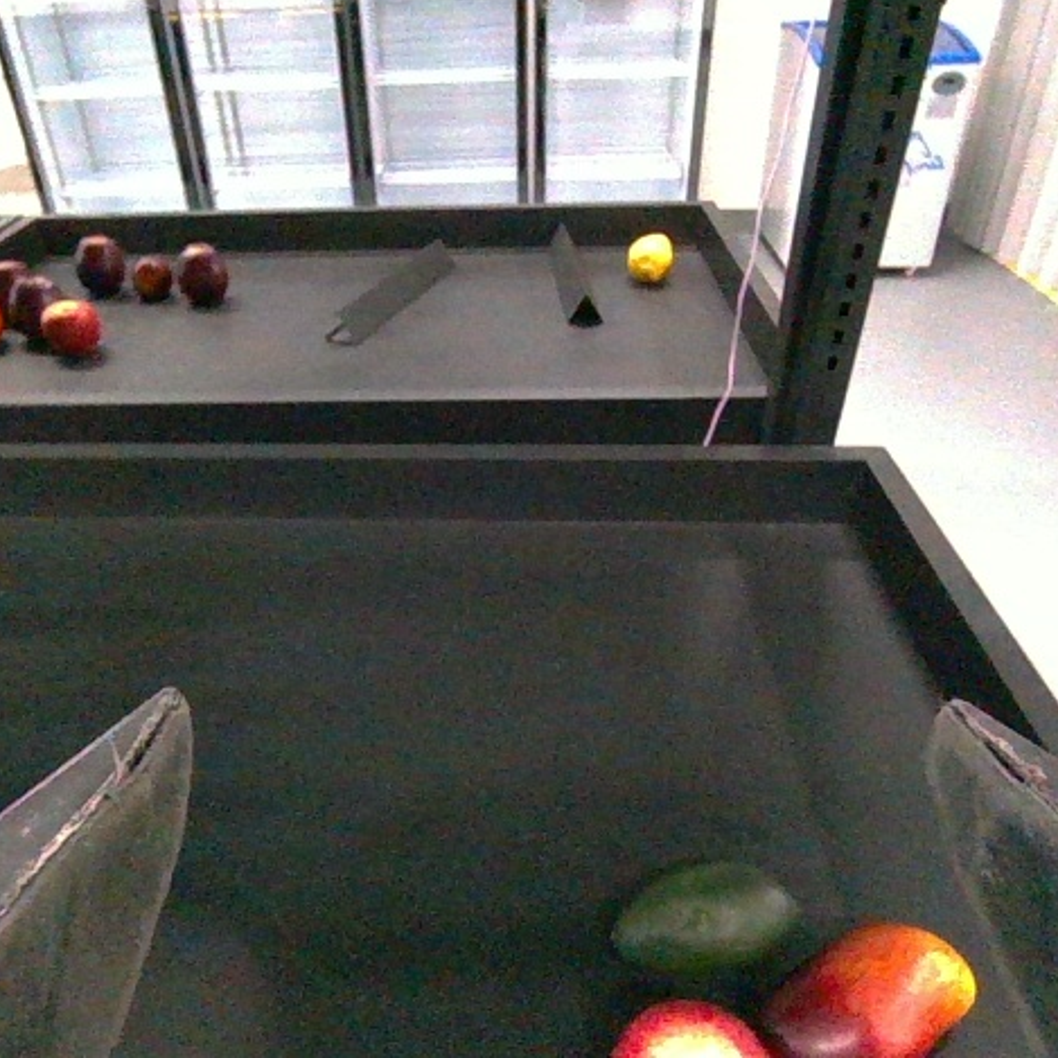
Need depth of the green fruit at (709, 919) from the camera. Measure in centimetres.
46.2 cm

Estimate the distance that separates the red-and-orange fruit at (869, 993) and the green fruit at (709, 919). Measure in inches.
3.2 in

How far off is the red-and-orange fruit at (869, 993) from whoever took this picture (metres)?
0.415 m

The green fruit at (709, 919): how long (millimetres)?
95 mm

